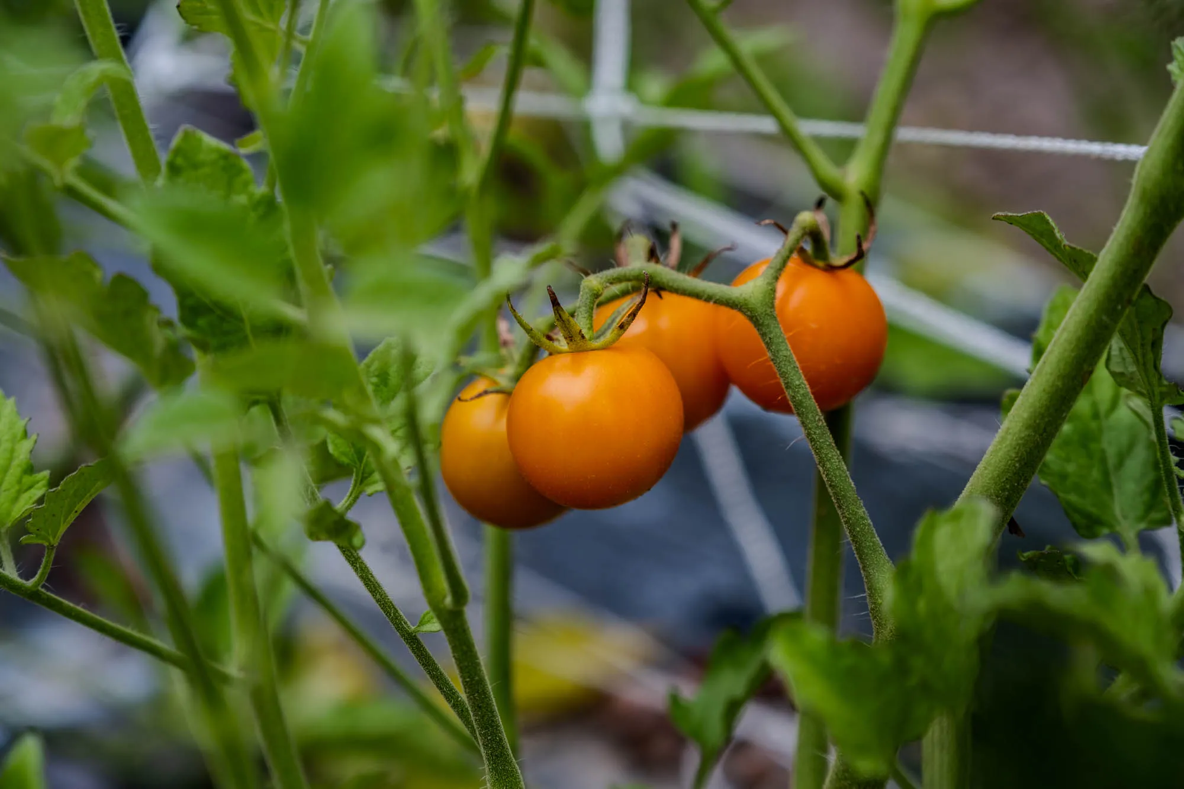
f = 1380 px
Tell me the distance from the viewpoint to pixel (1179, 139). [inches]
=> 8.0
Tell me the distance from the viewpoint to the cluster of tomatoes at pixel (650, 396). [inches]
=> 9.4
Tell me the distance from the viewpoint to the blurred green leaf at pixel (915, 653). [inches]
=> 7.6
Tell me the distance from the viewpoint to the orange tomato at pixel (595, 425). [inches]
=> 9.3
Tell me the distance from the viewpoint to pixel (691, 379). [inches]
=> 10.7
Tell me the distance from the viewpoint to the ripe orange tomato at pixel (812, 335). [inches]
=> 10.0
